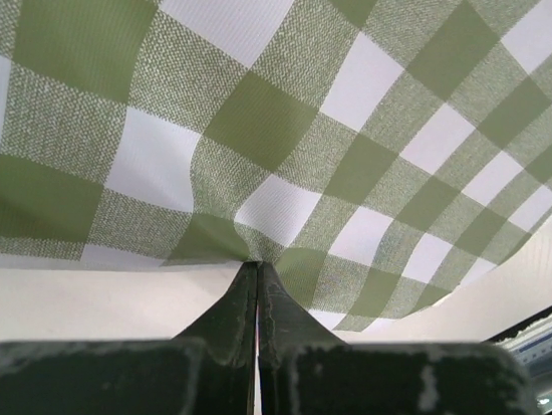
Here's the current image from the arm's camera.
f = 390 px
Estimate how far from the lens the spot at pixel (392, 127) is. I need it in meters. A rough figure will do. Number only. 0.14
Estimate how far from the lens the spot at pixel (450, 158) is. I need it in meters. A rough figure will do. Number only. 0.17
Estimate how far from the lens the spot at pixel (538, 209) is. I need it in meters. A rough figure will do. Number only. 0.21
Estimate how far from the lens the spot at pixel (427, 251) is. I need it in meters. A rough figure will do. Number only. 0.20
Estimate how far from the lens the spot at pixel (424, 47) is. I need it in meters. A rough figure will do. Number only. 0.13
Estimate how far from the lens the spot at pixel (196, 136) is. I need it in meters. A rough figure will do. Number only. 0.12
